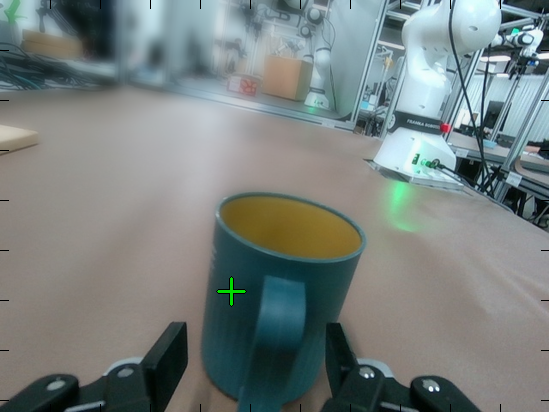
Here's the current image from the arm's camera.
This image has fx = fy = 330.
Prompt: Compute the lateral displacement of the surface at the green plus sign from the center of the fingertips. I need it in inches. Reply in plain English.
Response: 0.4 in left to line up with the surface at the green plus sign.

